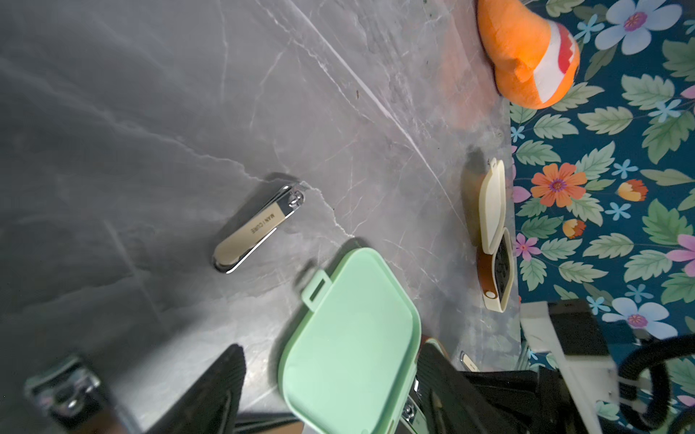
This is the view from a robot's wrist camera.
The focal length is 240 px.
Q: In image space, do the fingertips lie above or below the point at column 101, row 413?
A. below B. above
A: B.
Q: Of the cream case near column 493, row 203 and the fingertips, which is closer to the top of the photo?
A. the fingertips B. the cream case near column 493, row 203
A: B.
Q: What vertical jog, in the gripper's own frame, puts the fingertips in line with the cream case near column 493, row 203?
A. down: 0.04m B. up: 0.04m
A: A.
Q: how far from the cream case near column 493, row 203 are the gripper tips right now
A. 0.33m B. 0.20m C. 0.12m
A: A.
